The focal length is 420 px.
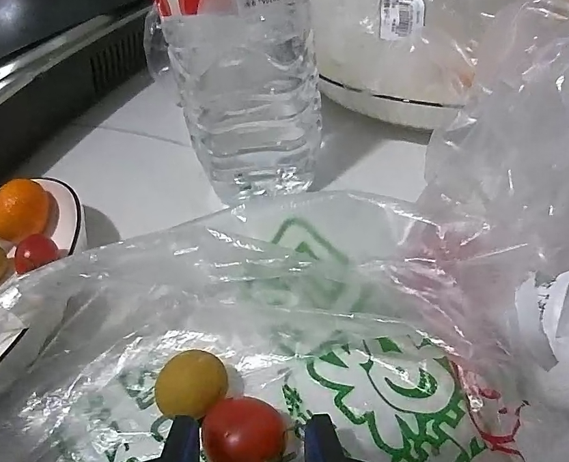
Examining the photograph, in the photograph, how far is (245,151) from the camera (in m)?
0.205

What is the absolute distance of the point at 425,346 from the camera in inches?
5.77

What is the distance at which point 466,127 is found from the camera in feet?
0.445

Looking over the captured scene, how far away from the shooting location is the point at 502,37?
0.118 meters

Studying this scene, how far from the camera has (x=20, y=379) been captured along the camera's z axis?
13.7 centimetres

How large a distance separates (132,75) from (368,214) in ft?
1.346

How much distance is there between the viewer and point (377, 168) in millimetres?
246

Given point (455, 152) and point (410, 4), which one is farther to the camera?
point (410, 4)

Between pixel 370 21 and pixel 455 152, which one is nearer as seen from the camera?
pixel 455 152

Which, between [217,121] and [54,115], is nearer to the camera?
[217,121]

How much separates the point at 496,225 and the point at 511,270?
0.022 meters

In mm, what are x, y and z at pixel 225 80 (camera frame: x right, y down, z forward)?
(-25, -68, 178)

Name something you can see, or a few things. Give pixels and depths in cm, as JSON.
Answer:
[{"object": "red cherry tomato", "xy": [244, 440], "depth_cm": 10.6}]

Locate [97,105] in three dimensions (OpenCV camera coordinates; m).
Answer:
(-0.191, -0.140, 0.400)

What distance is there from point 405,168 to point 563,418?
0.567ft

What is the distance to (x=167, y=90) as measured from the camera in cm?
39.4

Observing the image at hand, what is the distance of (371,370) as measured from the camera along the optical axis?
14.9cm

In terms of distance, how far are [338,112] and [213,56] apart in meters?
0.148
